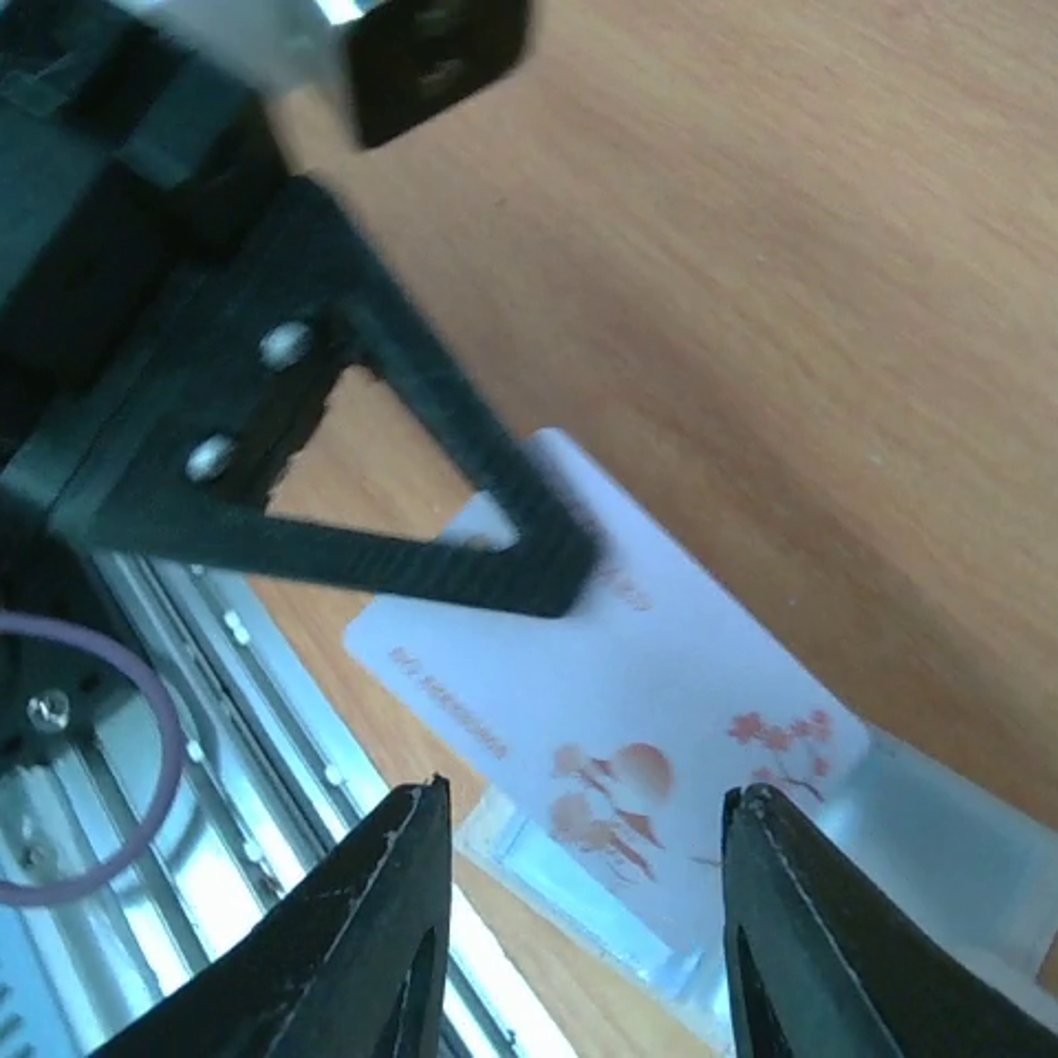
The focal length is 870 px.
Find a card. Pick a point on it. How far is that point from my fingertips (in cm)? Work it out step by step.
Where the fingertips would meet: pixel (585, 830), depth: about 9.5 cm
Card: pixel (613, 715), depth: about 15.6 cm
Forward = object depth - fingertip depth = 15.6 - 9.5 = 6.1 cm
Right of the fingertips: about 0.5 cm
Down from the fingertips: about 0.1 cm
Straight-line distance = sqrt(forward^2 + right^2 + down^2) = sqrt(6.1^2 + 0.5^2 + 0.1^2) = 6.1 cm
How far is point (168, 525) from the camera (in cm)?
12.5
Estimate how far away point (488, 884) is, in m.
0.272
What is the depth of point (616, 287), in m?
0.353
